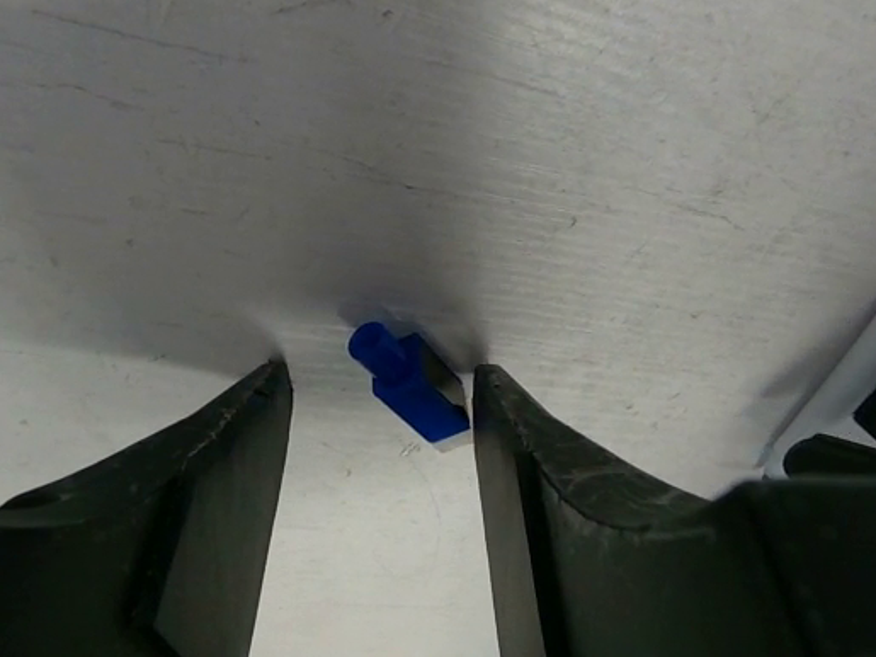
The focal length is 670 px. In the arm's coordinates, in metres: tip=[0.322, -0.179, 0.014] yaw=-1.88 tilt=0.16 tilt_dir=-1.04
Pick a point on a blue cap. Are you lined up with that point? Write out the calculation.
Blue cap: at (407, 382)
Spot straight below the gripper: (378, 377)
Offset right in the image: about 0.006 m
Offset up in the image: about 0.010 m
Image right, in the arm's axes = (cos(yaw), sin(yaw)) = (cos(-1.88), sin(-1.88)) = (-0.304, -0.953)
Image up, in the arm's axes = (-sin(yaw), cos(yaw)) = (0.953, -0.304)
Move = offset right * image right + offset up * image up = 0.006 * (-0.304, -0.953) + 0.010 * (0.953, -0.304) = (0.008, -0.009) m
Target = tip + move = (0.322, -0.179) + (0.008, -0.009) = (0.330, -0.188) m
Length of the move = sqrt(0.008^2 + (-0.009)^2) = 0.012 m
Lined up (within 0.02 m)? 0.012 < 0.02, so yes
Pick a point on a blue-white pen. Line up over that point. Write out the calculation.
Blue-white pen: at (875, 366)
Spot straight below the gripper: (378, 377)
Offset right in the image: about 0.121 m
Offset up in the image: about -0.008 m
Image right, in the arm's axes = (cos(yaw), sin(yaw)) = (cos(-1.88), sin(-1.88)) = (-0.304, -0.953)
Image up, in the arm's axes = (-sin(yaw), cos(yaw)) = (0.953, -0.304)
Move = offset right * image right + offset up * image up = 0.121 * (-0.304, -0.953) + (-0.008) * (0.953, -0.304) = (-0.044, -0.113) m
Target = tip + move = (0.322, -0.179) + (-0.044, -0.113) = (0.278, -0.292) m
Length of the move = sqrt((-0.044)^2 + (-0.113)^2) = 0.121 m
Lined up already (within 0.02 m)? 0.121 >= 0.02, so no
